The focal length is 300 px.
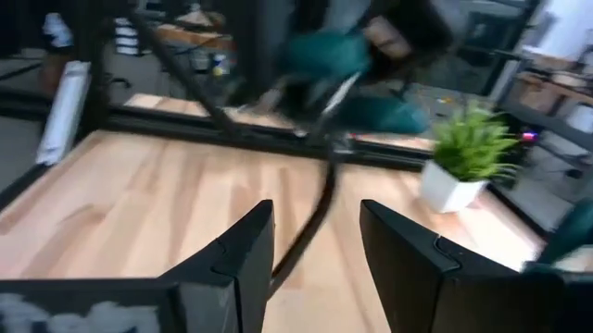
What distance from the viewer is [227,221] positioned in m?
0.368

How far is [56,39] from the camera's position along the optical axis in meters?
1.684

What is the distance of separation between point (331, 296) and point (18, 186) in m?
0.374

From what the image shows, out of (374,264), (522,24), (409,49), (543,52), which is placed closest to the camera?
(374,264)

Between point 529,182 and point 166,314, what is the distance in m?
3.532

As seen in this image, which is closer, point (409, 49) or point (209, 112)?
point (409, 49)

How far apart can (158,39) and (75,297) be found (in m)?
0.476

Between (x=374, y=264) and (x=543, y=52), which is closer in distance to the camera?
(x=374, y=264)

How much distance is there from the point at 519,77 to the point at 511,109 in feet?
1.735

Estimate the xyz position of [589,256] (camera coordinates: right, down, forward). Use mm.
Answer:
(210, 66, 213)

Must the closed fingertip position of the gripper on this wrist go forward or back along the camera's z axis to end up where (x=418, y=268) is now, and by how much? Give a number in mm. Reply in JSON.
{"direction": "back", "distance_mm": 42}

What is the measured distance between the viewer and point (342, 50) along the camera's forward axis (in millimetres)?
92

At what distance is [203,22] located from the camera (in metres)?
1.459

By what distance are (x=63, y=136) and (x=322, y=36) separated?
1.479 feet

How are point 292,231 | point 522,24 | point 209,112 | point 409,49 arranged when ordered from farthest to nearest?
1. point 522,24
2. point 209,112
3. point 292,231
4. point 409,49

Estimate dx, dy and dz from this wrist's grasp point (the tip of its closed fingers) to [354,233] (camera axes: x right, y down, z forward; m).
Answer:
(0.067, 0.073, 0.289)

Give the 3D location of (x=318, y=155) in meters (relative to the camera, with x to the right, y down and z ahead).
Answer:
(0.042, -0.016, 0.548)

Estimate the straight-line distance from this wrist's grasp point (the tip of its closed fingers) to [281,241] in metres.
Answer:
0.260

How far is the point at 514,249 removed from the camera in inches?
17.26

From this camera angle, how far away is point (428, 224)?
448 mm

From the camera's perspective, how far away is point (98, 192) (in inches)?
14.27

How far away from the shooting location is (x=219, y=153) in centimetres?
49.9

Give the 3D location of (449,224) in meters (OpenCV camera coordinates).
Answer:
(0.238, 0.092, 0.460)

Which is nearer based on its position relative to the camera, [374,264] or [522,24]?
[374,264]

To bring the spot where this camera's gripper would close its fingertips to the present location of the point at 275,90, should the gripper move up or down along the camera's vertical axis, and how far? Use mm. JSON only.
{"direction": "up", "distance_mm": 44}

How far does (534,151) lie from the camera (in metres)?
3.077

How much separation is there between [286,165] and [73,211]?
0.981ft
